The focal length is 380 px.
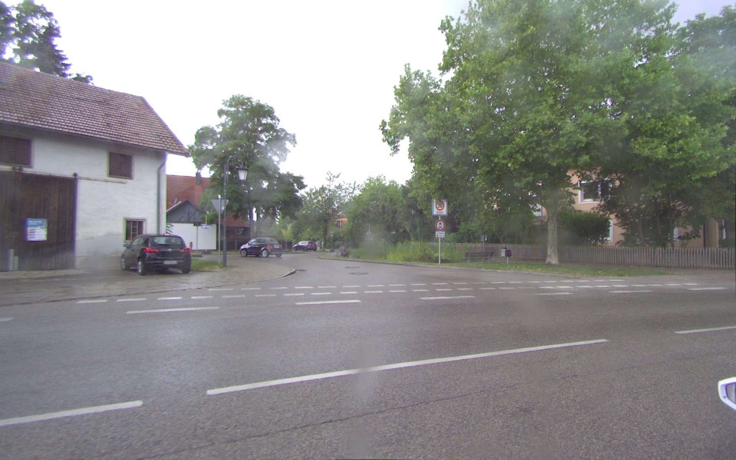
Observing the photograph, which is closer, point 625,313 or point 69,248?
point 625,313

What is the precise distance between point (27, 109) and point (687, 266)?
93.0 ft

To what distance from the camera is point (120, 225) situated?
54.8ft

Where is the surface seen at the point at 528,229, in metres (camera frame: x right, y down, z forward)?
(10.59, -0.20, 25.40)

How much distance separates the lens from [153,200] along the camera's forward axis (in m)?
17.7

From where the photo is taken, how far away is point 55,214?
1496cm

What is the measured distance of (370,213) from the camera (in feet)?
175

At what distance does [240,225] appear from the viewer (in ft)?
158

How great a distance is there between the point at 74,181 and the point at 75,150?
121 centimetres

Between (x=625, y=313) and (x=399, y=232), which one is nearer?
(x=625, y=313)

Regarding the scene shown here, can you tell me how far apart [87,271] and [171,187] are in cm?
3698

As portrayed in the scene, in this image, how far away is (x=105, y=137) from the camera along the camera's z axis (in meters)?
15.5

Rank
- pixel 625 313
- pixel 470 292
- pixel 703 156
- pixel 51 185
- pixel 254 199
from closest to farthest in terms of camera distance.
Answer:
pixel 625 313 → pixel 470 292 → pixel 703 156 → pixel 51 185 → pixel 254 199

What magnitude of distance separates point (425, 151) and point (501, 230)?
13101mm

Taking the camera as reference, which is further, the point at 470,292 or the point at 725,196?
the point at 725,196

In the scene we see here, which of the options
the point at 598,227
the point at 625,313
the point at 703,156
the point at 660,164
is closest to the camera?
the point at 625,313

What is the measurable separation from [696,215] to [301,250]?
105 feet

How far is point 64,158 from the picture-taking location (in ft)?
49.9

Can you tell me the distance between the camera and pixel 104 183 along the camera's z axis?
16.3 meters

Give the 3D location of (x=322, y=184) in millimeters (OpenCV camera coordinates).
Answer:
(-5611, -5456, 44234)

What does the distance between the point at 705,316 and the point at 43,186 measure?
20811mm

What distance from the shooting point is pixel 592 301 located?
27.8 ft

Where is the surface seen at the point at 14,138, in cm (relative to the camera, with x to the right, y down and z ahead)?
(-1336, -339, 1417)
